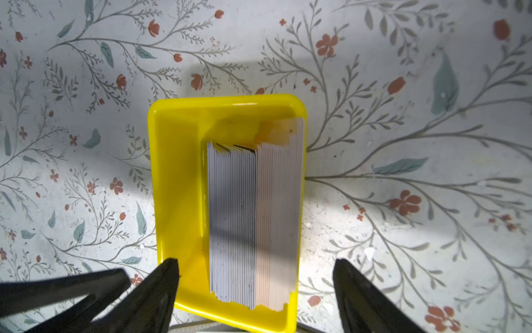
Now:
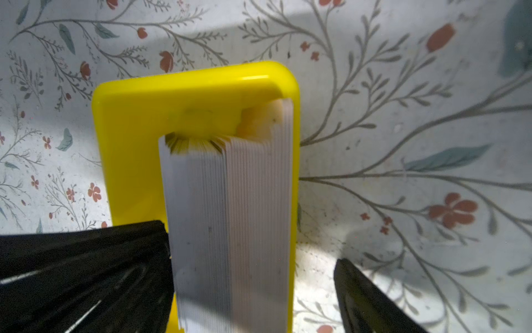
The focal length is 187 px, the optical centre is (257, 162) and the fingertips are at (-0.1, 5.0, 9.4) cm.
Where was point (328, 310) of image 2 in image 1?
[317, 283]
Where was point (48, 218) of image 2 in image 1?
[63, 210]
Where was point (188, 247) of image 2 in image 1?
[224, 222]
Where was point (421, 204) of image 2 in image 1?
[384, 198]
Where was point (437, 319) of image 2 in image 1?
[396, 284]
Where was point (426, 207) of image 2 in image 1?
[388, 200]
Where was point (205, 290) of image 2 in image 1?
[232, 254]
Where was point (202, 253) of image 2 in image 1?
[233, 226]
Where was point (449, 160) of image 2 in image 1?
[402, 167]
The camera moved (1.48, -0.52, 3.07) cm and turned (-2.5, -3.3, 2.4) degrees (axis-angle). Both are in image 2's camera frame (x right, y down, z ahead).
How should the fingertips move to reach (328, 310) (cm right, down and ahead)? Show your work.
Same point in image 1: (317, 283)
Lens distortion: small
Corrected for the turn = (317, 283) rotated by (2.5, 3.3, -2.4) degrees = (332, 271)
Disparity in y = 271 - 310 = -39 px
Pixels from centre = 271 - 162 = 109 px
Depth = (focal length * move down - pixels from centre * move ahead) / disparity = (187 * (-0.52) - 109 * 3.07) / (-39) = (-97.24 - 334.63) / (-39) = -431.87 / (-39) = 11.1 cm
Right of the camera ≈ 4.3 cm
Down from the camera ≈ 8.3 cm
Offset = (right, down, depth) - fingertips = (4.3, 8.3, 11.1) - (-0.1, 5.0, 9.4) = (4.4, 3.3, 1.7) cm
Between the fingers? no
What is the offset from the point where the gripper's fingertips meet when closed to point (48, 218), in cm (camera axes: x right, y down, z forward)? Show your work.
Same point in image 1: (63, 210)
Lens distortion: small
Corrected for the turn = (63, 210) rotated by (2.5, 3.3, -2.4) degrees = (88, 206)
Disparity in x = 88 - 48 = 40 px
Pixels from centre = 88 - 257 = -169 px
Depth = (focal length * move right - pixels from centre * move ahead) / disparity = (187 * 1.48 - (-169) * 3.07) / 40 = (276.76 - (-518.83)) / 40 = 795.59 / 40 = 19.9 cm
Right of the camera ≈ -22.4 cm
Down from the camera ≈ 5.6 cm
Offset = (right, down, depth) - fingertips = (-22.4, 5.6, 19.9) - (-0.1, 5.0, 9.4) = (-22.3, 0.6, 10.5) cm
Between the fingers? no
